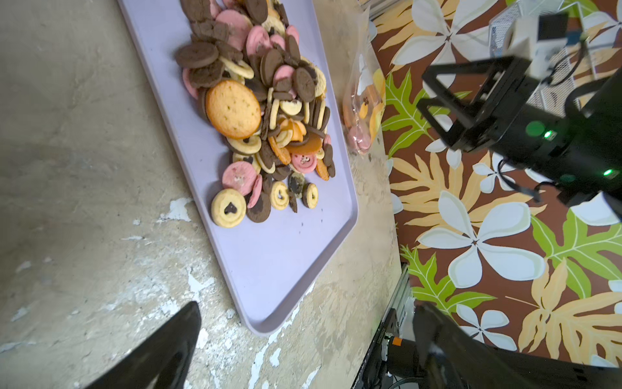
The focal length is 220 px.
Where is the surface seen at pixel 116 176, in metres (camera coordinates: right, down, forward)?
(-0.117, -0.009, 0.132)

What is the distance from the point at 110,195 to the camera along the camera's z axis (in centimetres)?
12.9

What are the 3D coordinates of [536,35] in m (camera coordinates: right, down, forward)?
(0.245, -0.158, 0.234)

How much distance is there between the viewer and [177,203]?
0.158 metres

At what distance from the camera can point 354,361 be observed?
14.07 inches

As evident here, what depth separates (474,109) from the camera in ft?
0.729

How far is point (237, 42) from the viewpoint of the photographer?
0.195m

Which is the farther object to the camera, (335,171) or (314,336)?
(335,171)

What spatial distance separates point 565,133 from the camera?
22.1 centimetres

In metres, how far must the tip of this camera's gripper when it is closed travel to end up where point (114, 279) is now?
0.118

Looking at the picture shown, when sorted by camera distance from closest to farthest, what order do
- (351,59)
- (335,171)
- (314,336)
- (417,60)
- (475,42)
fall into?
(314,336) → (335,171) → (351,59) → (475,42) → (417,60)

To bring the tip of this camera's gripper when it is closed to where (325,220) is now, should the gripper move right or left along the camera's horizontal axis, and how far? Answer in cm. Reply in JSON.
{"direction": "right", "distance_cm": 2.4}

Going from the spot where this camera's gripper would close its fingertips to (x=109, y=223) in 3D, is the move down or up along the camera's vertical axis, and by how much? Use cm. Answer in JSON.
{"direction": "up", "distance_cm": 3.3}

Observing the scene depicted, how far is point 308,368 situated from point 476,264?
22.16 inches

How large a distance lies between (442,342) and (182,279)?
0.524ft

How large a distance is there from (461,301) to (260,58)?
76.0cm

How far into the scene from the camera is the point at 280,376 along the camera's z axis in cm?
22.3

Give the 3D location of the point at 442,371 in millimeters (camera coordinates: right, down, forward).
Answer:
(50, 63, 82)

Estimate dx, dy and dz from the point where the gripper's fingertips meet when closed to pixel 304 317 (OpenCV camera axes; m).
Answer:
(-0.006, 0.091, 0.168)

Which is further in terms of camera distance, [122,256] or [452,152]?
[452,152]

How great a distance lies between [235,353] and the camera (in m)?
0.185

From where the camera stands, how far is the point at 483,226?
571 millimetres

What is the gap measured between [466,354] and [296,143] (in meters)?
0.201

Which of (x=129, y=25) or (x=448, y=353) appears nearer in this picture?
(x=448, y=353)

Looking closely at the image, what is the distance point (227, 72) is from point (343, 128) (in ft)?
0.862

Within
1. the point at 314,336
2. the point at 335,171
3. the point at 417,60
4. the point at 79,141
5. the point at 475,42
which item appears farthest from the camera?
the point at 417,60

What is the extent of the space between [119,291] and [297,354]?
19.4 centimetres
